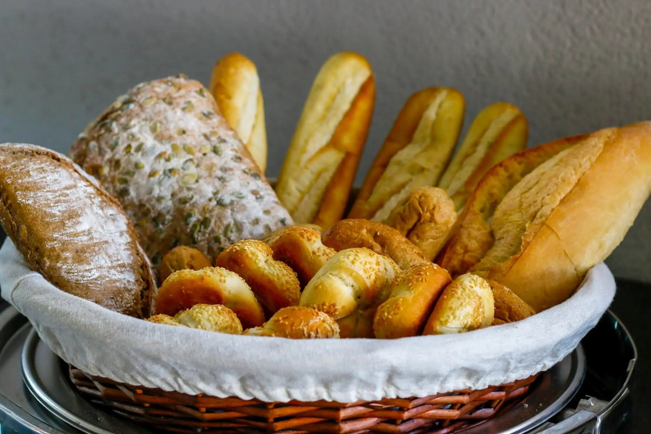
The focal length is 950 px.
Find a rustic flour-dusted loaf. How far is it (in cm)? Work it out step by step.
Pixel: (178, 170)
Endpoints: (104, 111), (260, 236)
Size in the image = √((260 - 104)² + (236 - 111)²) = 200 px
Actual size ≈ 23.0 cm
Distance = focal length × actual size / size in the image = 950 × 23.0 / 200 = 109.2 cm
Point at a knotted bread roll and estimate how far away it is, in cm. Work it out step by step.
Pixel: (209, 294)
Endpoints: (160, 287), (259, 303)
Size in the image = √((259 - 160)² + (303 - 287)²) = 100 px
Actual size ≈ 9.1 cm
Distance = focal length × actual size / size in the image = 950 × 9.1 / 100 = 86.5 cm
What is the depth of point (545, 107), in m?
1.342
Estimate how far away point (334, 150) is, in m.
1.231
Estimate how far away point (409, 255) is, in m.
0.936
